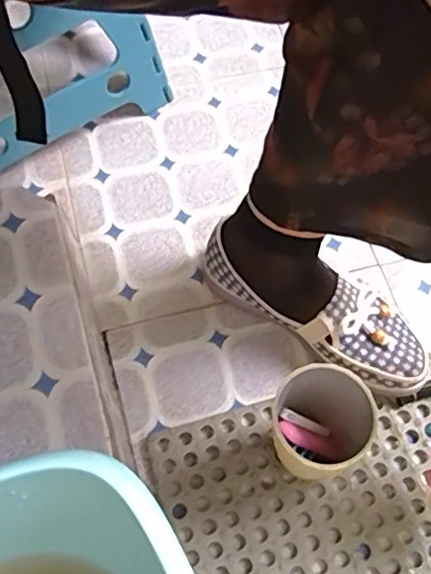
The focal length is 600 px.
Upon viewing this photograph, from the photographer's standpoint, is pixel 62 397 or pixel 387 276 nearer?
pixel 62 397

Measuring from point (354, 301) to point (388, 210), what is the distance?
13.7 centimetres

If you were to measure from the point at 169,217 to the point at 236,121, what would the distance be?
156mm

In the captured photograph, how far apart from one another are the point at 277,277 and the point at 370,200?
5.00 inches

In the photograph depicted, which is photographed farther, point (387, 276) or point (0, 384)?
point (387, 276)

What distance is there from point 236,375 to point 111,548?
0.844 feet

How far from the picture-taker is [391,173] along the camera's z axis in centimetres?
39.8

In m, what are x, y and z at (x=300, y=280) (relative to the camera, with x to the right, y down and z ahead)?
(0.074, -0.005, 0.512)

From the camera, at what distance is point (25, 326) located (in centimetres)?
48.9

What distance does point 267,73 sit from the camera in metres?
0.76

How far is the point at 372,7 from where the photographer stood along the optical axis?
0.28 metres

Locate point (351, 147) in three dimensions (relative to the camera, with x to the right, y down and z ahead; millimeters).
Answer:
(86, -87, 373)

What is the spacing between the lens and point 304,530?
20.03 inches

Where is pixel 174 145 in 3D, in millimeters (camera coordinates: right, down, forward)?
(-46, -164, 711)

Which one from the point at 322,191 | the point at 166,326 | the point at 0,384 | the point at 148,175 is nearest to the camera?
the point at 322,191

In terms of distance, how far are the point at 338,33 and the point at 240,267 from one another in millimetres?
271

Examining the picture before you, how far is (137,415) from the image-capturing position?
56.5 centimetres

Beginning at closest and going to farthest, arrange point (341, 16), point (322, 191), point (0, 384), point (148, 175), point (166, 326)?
point (341, 16)
point (322, 191)
point (0, 384)
point (166, 326)
point (148, 175)

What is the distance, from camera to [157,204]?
2.214 feet

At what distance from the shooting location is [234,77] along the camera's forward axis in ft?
2.49

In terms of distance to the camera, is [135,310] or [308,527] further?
[135,310]

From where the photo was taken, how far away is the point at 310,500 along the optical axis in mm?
521

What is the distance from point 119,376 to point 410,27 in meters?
0.41
